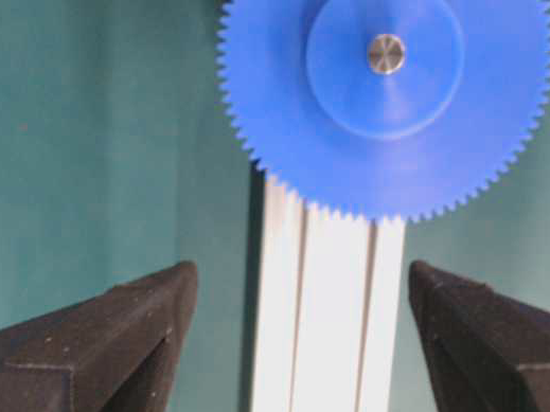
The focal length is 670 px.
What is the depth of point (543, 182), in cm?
33.1
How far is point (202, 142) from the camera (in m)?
0.34
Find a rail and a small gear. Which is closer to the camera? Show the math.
Rail: at (321, 348), depth: about 33.4 cm
Small gear: at (311, 148), depth: about 25.4 cm
Compare the depths: 25.4 < 33.4
Closer: small gear
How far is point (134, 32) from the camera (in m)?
0.33
